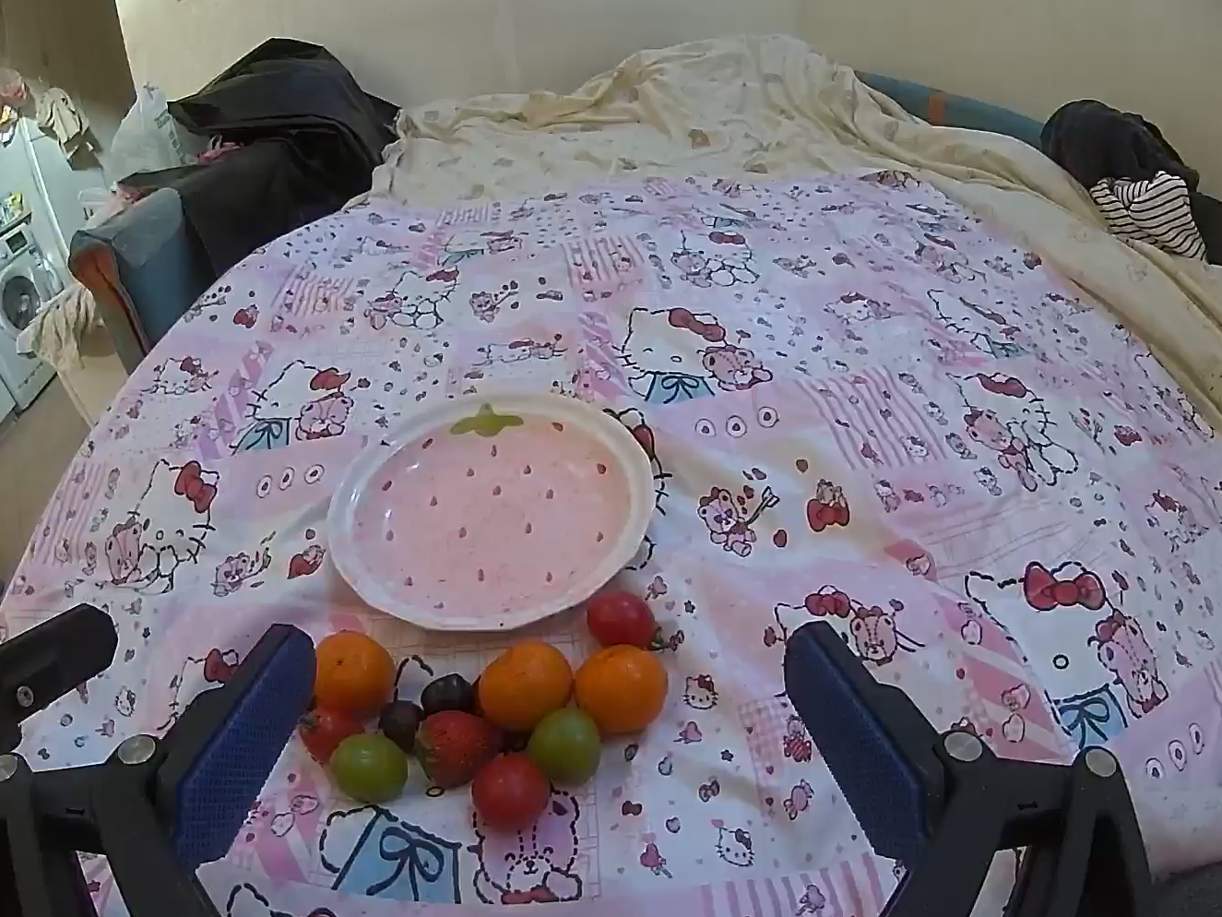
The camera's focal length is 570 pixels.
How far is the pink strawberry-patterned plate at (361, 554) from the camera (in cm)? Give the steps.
Physical span ≈ 19.8 cm
Opposite edges: (338, 572), (643, 452)
Apparent span = sqrt((643 - 338)^2 + (572 - 452)^2) = 328 px
Depth = focal length * physical span / apparent span = 570 * 19.8 / 328 = 34.4 cm
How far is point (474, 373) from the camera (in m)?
0.445
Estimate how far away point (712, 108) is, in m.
1.146
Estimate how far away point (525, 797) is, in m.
0.196
